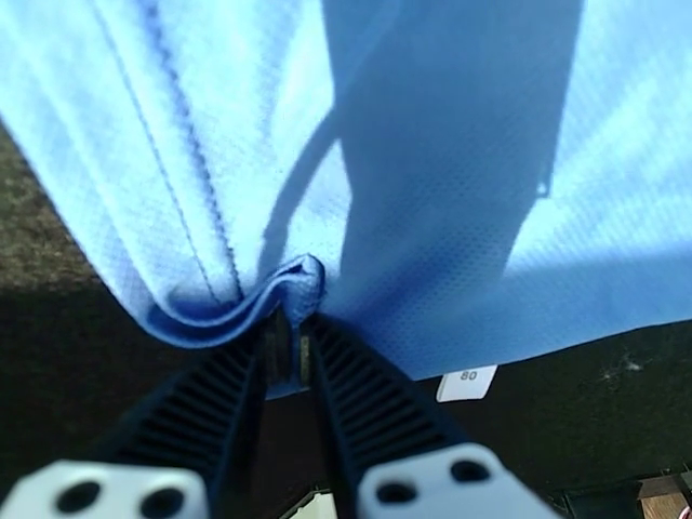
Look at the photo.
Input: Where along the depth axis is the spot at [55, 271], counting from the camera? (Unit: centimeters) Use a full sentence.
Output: The z-distance from the camera to the spot at [55, 271] is 11.1 centimeters.
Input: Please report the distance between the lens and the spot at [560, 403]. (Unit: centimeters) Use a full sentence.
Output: The spot at [560, 403] appears at a camera distance of 18.6 centimeters.
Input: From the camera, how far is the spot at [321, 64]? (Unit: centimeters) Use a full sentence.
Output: The spot at [321, 64] appears at a camera distance of 9.3 centimeters.
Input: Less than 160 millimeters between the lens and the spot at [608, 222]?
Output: yep
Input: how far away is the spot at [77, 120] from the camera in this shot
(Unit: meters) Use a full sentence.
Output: Looking through the camera, the spot at [77, 120] is about 0.092 meters away.
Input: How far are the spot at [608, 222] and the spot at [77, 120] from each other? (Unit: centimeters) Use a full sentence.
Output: A string stretched from the spot at [608, 222] to the spot at [77, 120] would measure 12.1 centimeters.
